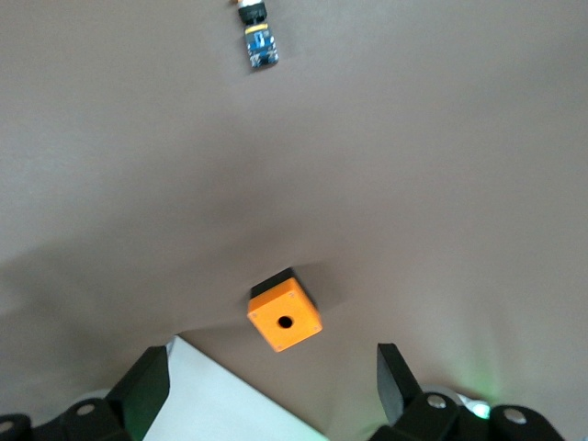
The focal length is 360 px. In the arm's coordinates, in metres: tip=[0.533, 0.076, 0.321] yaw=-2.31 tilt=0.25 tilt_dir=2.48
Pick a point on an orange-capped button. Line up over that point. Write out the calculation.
Orange-capped button: pixel (286, 314)
Going straight down, the gripper lands at: (279, 178)
Error right in the picture ≈ 0.004 m
Error up in the picture ≈ -0.168 m
Picture right, in the arm's axes = (cos(yaw), sin(yaw)) = (cos(-2.31), sin(-2.31)) = (-0.674, -0.739)
Picture up, in the arm's axes = (-sin(yaw), cos(yaw)) = (0.739, -0.674)
Move = error right × picture right + error up × picture up = 0.004 × (-0.674, -0.739) + (-0.168) × (0.739, -0.674) = (-0.127, 0.110) m
New position = tip + move = (0.533, 0.076) + (-0.127, 0.110) = (0.406, 0.186) m
Length of the move = √((-0.127)² + 0.110²) = 0.168 m
Already lined up (within 0.02 m)? 0.168 ≥ 0.02, so no
